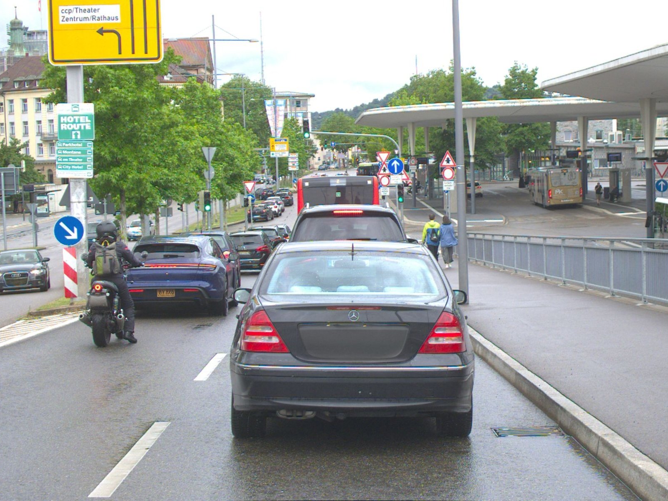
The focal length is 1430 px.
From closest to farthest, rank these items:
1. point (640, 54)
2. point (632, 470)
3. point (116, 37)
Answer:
1. point (632, 470)
2. point (116, 37)
3. point (640, 54)

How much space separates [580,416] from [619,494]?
77.3 inches

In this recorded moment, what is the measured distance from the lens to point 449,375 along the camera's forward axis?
915cm

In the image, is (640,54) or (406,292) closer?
(406,292)

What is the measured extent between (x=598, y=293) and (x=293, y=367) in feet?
55.7

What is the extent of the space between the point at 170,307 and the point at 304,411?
580 inches

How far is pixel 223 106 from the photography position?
68.5m

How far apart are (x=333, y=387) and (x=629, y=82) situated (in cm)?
4781

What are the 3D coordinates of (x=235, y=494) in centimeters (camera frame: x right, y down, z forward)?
(-57, 139, 822)

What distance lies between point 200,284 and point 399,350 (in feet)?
48.3

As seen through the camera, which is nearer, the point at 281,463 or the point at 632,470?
the point at 632,470

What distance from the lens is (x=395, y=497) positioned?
27.0 feet

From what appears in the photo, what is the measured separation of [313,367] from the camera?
9.18 meters

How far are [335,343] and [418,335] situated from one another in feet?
1.78

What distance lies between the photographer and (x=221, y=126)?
2685 inches

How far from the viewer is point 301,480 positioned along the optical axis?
8.73m

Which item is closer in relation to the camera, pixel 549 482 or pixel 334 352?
pixel 549 482

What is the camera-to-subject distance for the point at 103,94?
129 feet

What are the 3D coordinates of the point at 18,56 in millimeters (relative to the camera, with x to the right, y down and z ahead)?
(-6353, -3885, 28894)

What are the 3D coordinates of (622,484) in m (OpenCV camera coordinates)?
(1.74, 1.40, 8.60)

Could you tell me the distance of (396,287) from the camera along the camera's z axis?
31.9 feet

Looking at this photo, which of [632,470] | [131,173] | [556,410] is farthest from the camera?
[131,173]

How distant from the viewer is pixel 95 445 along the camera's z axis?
10.1 metres
